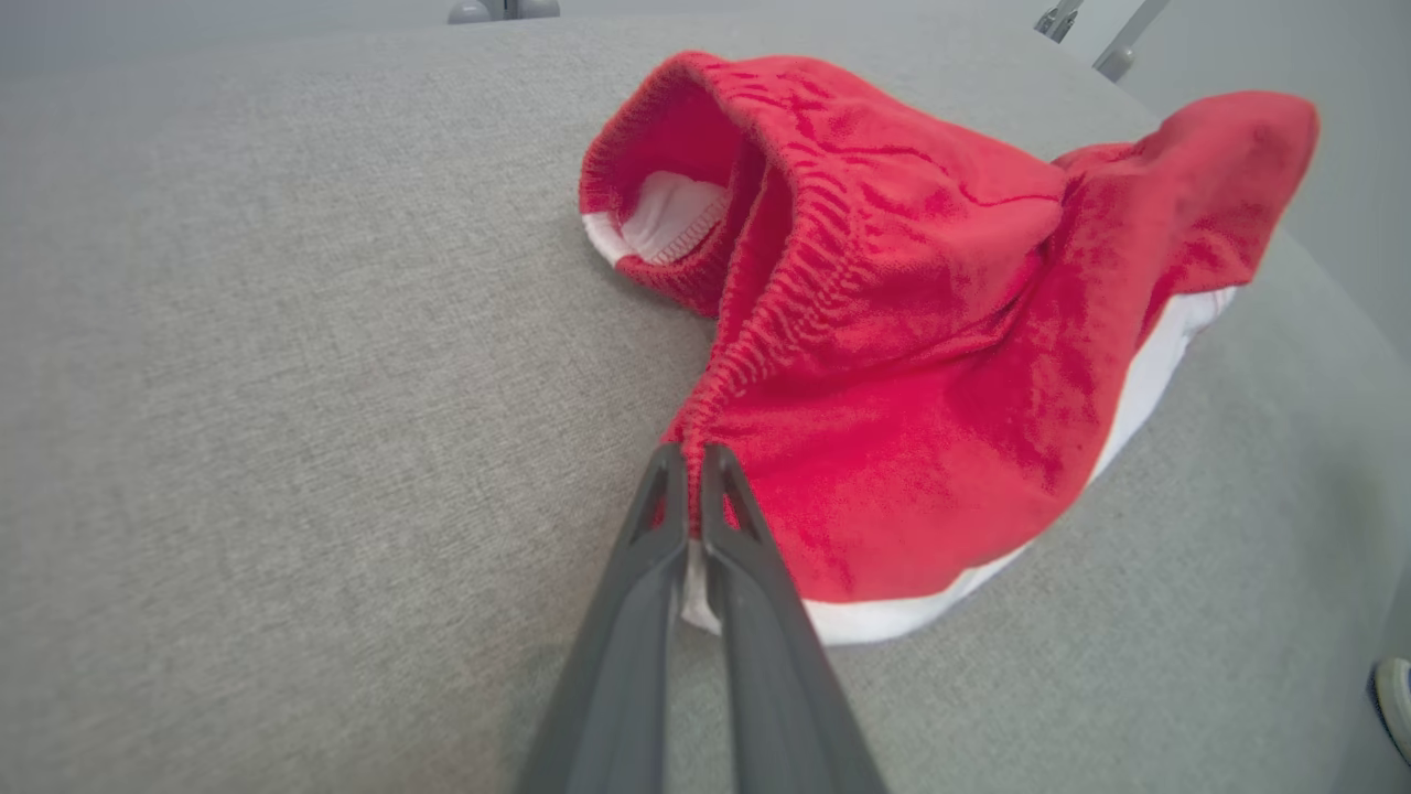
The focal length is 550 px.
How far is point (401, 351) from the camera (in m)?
0.145
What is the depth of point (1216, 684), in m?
0.173
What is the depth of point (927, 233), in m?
0.124
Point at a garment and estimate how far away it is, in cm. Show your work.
Location: (937, 364)
Opposite edges: (914, 627), (951, 124)
Size in pixels = √((951 - 914)² + (627 - 124)²) = 504 px
True size ≈ 13.3 cm
Distance = focal length · true size / size in pixels = 550 · 13.3 / 504 = 14.5 cm
